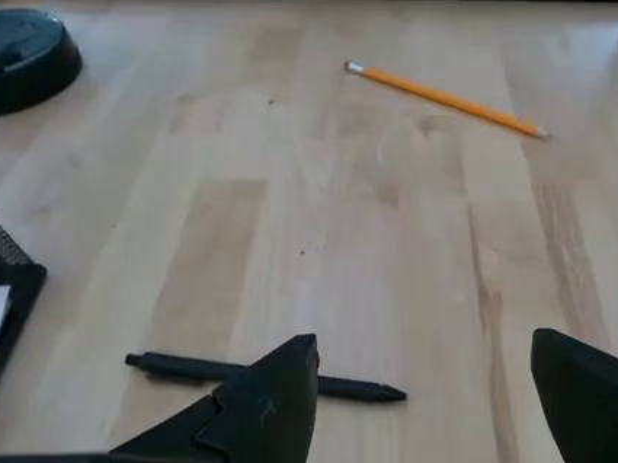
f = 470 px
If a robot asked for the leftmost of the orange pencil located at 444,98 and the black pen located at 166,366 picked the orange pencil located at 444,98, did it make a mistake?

yes

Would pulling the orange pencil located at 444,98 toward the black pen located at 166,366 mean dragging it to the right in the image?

no

